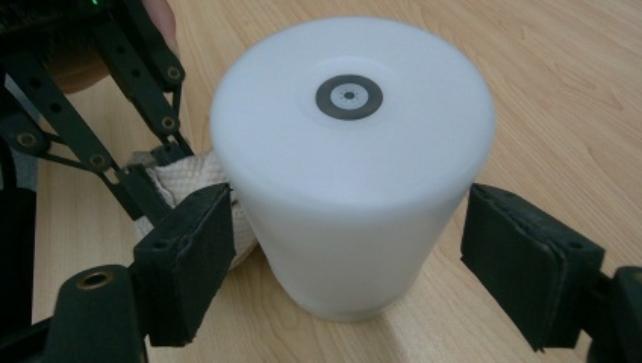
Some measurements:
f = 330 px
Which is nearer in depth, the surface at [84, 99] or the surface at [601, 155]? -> the surface at [601, 155]
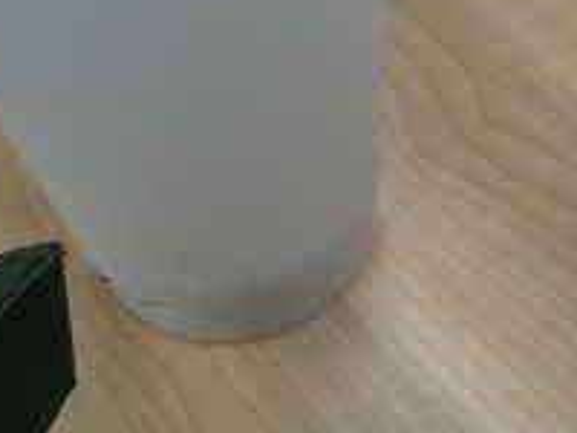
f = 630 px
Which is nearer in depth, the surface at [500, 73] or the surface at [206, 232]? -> the surface at [206, 232]
